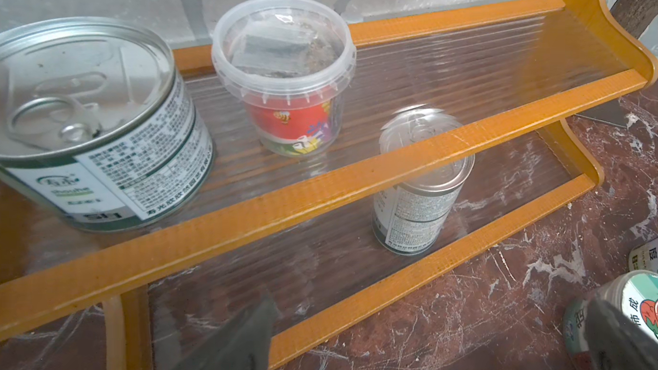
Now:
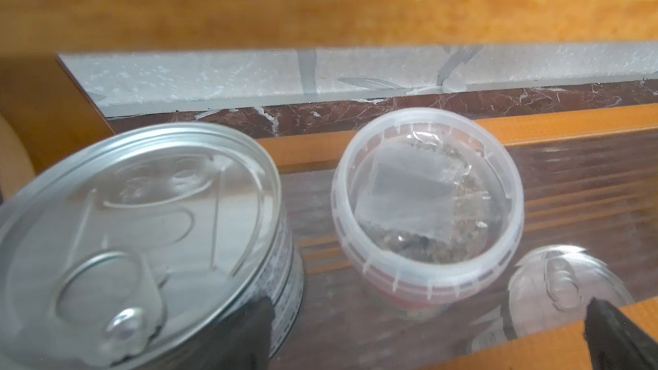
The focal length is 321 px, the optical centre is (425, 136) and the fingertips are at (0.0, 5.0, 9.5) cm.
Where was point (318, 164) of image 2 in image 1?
[211, 69]
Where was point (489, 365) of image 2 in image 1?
[356, 171]
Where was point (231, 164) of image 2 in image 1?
[126, 43]
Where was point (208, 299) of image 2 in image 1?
[131, 115]
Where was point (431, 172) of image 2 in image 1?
[289, 38]
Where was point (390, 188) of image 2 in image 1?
[258, 49]
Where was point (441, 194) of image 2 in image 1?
[297, 50]
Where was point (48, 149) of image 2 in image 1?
out of view
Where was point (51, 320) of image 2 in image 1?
[11, 133]
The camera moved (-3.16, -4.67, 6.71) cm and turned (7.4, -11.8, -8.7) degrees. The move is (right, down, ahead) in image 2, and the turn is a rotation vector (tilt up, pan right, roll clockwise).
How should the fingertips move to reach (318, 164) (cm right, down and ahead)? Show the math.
In image 1: (211, 69)
Lens distortion: small, but non-square pixels can throw off triangulation
Depth by eye ~ 18.7 cm
Right of the camera = (x - centre x) * depth / focal length = (318 - 425) * 18.7 / 321 = -6.2 cm
Down from the camera = (y - centre y) * depth / focal length = (164 - 136) * 18.7 / 321 = 1.6 cm
From the fingertips = (right, down, depth) - fingertips = (-6.2, 1.6, 18.7) - (0.0, 5.0, 9.5) = (-6.2, -3.4, 9.2) cm
Would closing now pinch that exact spot? no
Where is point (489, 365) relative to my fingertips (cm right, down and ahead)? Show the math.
In image 1: (356, 171)
Lens distortion: small
Corrected for the turn = (356, 171) rotated by (-7.4, 11.8, 8.7) degrees = (415, 206)
Parallax in y = 206 - 365 = -159 px
Pixels from centre = 206 - 136 = 70 px
Depth = (focal length * move down - pixels from centre * move ahead) / parallax = (321 * (-4.67) - 70 * 6.71) / (-159) = (-1499.07 - 469.7) / (-159) = -1968.77 / (-159) = 12.4 cm
Right of the camera ~ 2.4 cm
Down from the camera ~ 8.3 cm
From the fingertips = (right, down, depth) - fingertips = (2.4, 8.3, 12.4) - (0.0, 5.0, 9.5) = (2.4, 3.3, 2.9) cm
Would closing now pinch that exact spot? no
